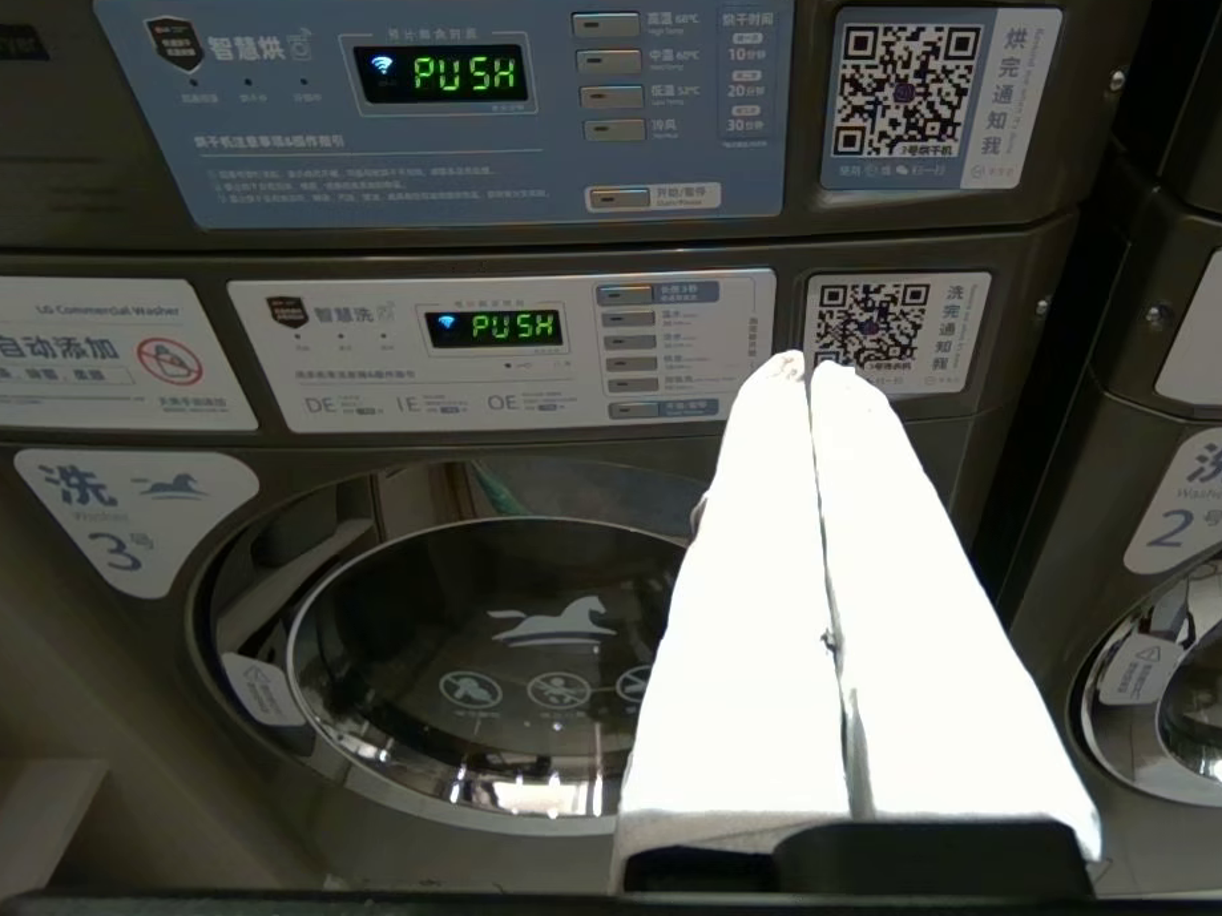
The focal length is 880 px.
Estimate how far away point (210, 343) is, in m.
0.474
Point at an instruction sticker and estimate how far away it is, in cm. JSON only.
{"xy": [43, 352], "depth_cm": 48.2}
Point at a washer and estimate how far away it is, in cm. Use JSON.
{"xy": [362, 262], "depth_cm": 44.0}
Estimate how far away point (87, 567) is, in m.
0.625
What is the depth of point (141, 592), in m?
0.642
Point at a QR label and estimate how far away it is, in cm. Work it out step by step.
Location: (906, 63)
Opposite edges: (835, 90), (971, 90)
Span in pixels = 971 - 835 = 136 px
Real span: about 6.4 cm
Depth = focal length * real span / span in pixels = 880 * 6.4 / 136 = 41.4 cm
